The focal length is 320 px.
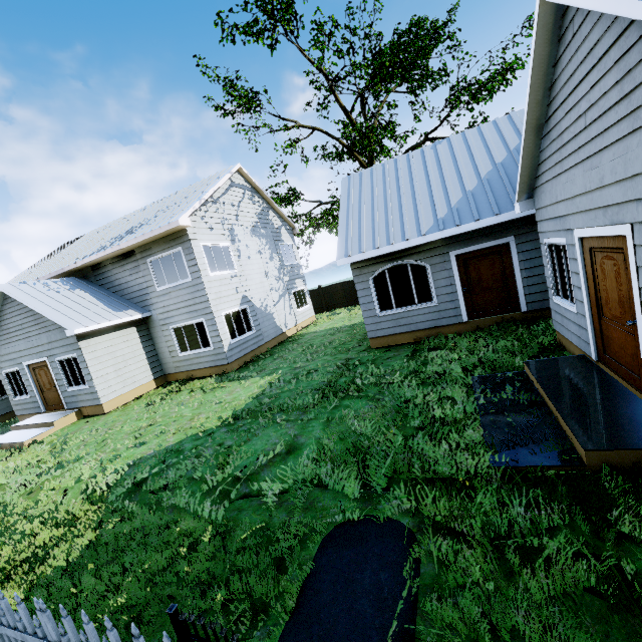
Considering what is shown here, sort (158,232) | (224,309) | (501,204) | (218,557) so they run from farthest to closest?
(224,309), (158,232), (501,204), (218,557)

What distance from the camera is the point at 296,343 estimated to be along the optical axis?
1631cm

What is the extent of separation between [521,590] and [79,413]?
49.7 feet

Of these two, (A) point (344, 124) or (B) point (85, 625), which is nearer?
(B) point (85, 625)

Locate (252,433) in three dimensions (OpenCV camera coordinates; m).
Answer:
(-1.51, 2.48, 7.06)

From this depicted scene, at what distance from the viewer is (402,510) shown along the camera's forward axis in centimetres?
423

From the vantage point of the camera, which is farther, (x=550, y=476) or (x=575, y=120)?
(x=575, y=120)

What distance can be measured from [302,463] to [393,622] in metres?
2.90

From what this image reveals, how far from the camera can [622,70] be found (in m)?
3.32

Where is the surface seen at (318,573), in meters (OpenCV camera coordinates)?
(-0.03, 2.85, 3.63)

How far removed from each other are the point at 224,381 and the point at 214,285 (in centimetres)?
407

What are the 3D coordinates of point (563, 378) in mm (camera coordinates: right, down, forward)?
(4024, 958, 5332)

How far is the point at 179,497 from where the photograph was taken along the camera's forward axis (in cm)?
550

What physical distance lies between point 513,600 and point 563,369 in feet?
13.5

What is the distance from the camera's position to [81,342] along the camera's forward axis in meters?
12.0

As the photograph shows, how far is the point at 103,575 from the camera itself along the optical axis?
4395 mm

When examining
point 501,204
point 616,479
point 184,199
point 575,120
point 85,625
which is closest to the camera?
point 85,625

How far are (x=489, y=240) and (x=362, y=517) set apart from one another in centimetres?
841

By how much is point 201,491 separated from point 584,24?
8.77 metres

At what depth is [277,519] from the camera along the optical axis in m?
4.69

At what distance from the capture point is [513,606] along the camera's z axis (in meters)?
2.65

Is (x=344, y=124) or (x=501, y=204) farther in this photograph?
(x=344, y=124)

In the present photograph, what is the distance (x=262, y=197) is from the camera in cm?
1881
